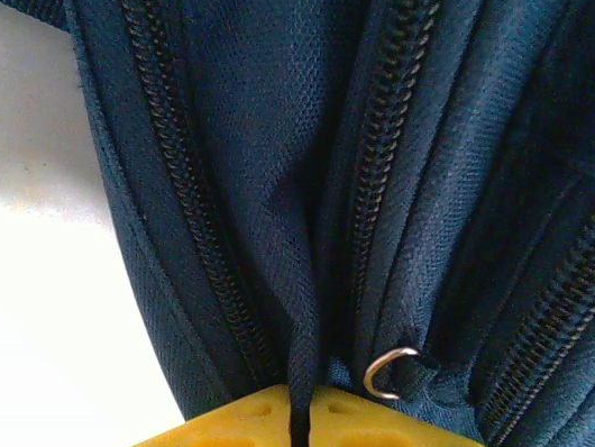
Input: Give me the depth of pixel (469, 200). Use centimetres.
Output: I'd estimate 7.7 cm.
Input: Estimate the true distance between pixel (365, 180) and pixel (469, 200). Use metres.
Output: Roughly 0.019 m.
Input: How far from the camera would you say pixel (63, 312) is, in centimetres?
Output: Its depth is about 12.3 cm.
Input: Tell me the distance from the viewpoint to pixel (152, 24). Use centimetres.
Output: The camera is 7.1 cm from pixel (152, 24).
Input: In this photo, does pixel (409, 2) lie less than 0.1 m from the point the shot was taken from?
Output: yes
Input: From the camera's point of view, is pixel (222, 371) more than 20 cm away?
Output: no
